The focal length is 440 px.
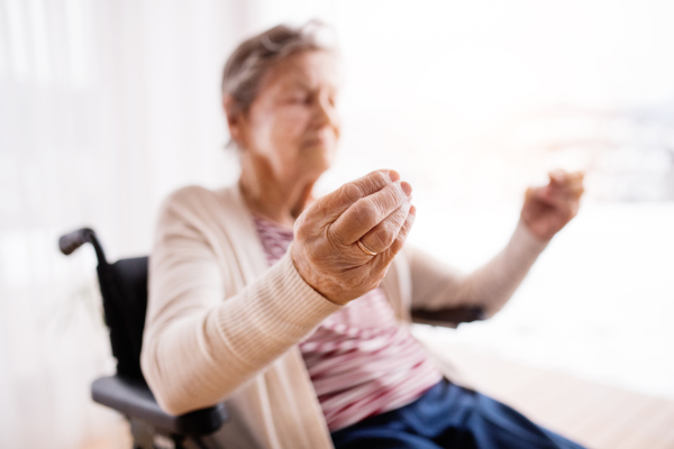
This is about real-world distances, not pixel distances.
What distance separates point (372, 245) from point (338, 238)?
4 centimetres

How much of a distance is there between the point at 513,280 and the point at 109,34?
1.75 metres

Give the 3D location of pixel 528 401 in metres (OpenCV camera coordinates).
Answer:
(0.82, 0.76, 1.88)

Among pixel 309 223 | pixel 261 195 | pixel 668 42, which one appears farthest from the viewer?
pixel 668 42

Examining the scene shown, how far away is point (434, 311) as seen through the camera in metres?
1.08

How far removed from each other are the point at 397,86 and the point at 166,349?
1.72 metres

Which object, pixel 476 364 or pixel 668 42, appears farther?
pixel 476 364

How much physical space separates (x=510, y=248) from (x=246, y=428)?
664 millimetres

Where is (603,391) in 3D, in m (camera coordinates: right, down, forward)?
(1.16, 0.73, 1.90)

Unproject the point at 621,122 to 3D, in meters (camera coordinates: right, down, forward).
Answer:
(1.06, -0.38, 1.63)

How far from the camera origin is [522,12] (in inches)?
67.3

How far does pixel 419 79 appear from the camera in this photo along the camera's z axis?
1962 millimetres

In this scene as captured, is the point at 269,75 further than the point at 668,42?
No

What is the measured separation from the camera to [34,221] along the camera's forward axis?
1532mm

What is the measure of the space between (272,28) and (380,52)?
1228 mm

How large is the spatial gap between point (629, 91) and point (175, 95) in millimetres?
1885

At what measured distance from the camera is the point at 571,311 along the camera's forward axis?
6.61 ft

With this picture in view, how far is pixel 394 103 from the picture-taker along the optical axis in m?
2.04

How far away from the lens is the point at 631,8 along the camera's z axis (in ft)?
4.96

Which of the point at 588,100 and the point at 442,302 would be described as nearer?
the point at 442,302

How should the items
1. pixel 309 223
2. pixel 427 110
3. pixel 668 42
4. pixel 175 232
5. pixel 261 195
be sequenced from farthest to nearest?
pixel 427 110
pixel 668 42
pixel 261 195
pixel 175 232
pixel 309 223

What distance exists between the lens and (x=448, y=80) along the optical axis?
1.91m

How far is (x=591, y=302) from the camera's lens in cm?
191
